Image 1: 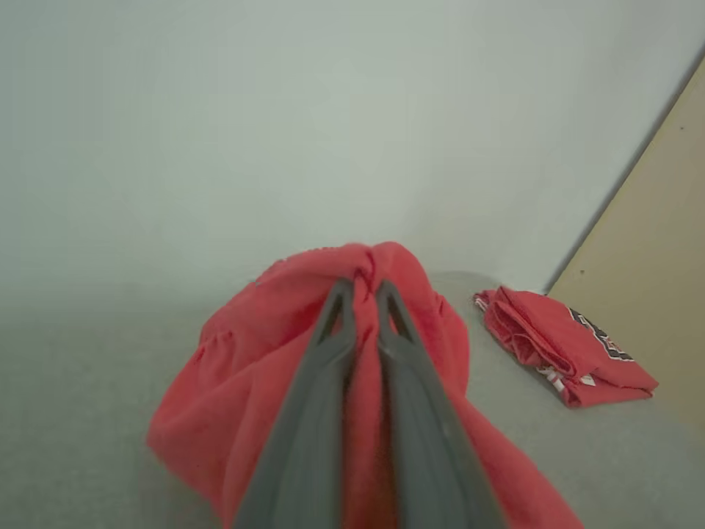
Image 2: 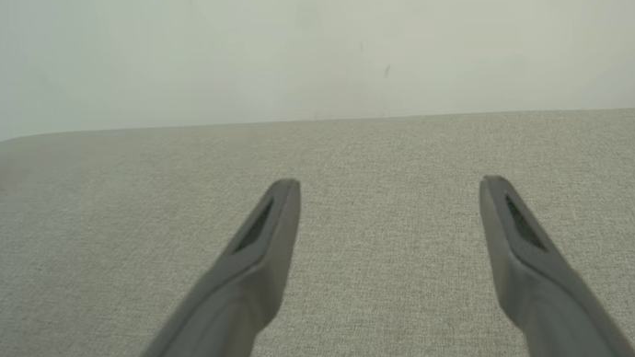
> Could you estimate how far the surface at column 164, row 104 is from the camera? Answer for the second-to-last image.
Approx. 34.6cm.
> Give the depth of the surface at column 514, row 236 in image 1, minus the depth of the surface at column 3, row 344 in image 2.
55.5cm.
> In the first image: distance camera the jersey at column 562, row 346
Approx. 38.1cm.
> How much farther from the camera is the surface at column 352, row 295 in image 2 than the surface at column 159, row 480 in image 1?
8.0cm.
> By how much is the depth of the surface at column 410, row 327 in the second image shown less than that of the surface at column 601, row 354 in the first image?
18.3cm.
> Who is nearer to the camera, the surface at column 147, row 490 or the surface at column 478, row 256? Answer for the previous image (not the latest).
The surface at column 147, row 490.
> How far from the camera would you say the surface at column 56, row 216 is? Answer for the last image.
Approx. 39.7cm.
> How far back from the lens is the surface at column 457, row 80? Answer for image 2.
Approx. 59.1cm.
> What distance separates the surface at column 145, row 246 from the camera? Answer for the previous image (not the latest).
Approx. 42.0cm.
